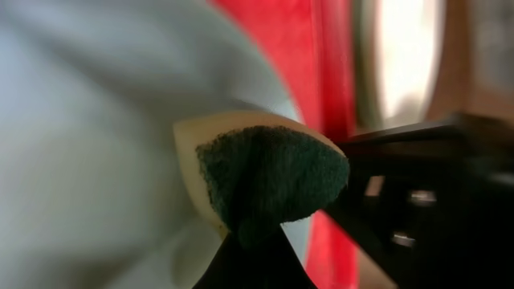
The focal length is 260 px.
The lateral offset of the sponge from the gripper fingertips is 5 mm right.
